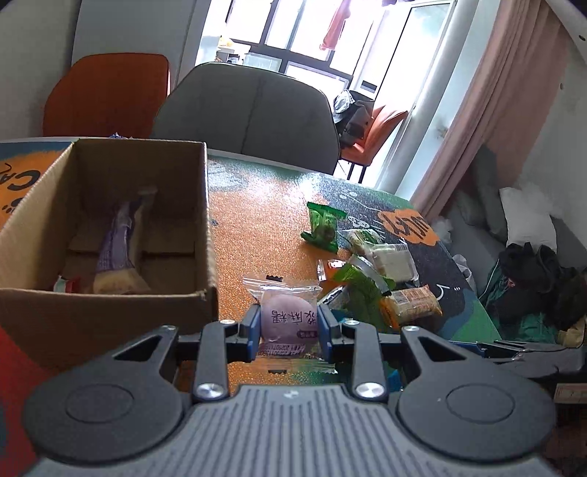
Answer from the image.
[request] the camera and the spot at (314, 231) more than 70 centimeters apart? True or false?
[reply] False.
